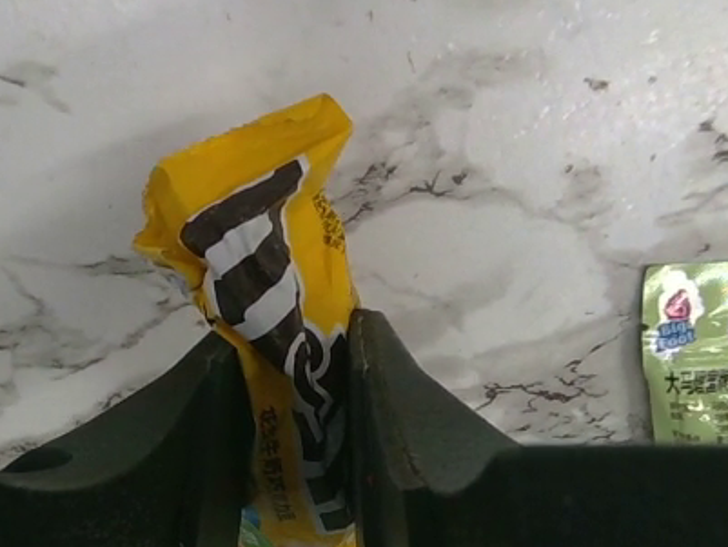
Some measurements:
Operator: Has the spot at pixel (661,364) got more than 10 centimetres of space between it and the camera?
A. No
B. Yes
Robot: B. Yes
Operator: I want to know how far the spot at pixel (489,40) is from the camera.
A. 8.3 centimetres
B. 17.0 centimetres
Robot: B. 17.0 centimetres
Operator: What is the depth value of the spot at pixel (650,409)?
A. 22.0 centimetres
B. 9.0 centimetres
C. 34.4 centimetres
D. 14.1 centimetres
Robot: A. 22.0 centimetres
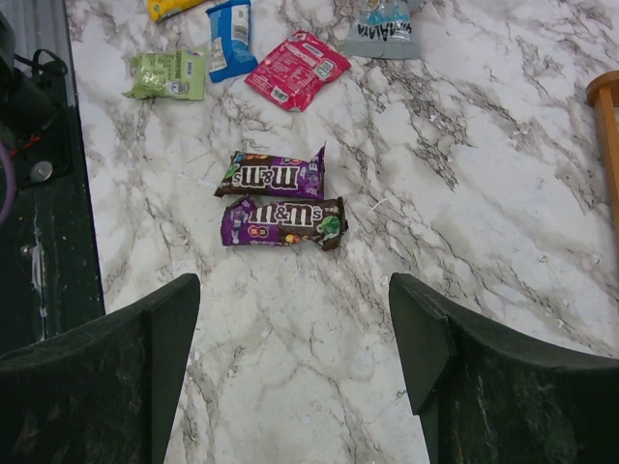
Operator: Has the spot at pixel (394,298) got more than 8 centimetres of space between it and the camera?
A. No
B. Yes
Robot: B. Yes
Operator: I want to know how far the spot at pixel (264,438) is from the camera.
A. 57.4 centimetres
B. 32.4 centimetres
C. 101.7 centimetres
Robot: B. 32.4 centimetres
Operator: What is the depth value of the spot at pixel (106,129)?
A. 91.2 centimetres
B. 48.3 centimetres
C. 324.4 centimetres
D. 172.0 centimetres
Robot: B. 48.3 centimetres
